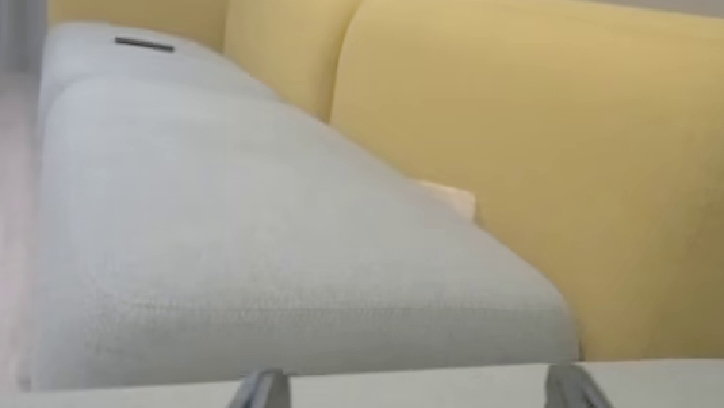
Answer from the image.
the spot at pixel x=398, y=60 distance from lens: 55 in
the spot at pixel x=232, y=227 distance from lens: 27 in
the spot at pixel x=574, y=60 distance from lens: 36 in
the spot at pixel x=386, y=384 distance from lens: 17 in
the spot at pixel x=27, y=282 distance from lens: 50 in
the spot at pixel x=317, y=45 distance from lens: 70 in
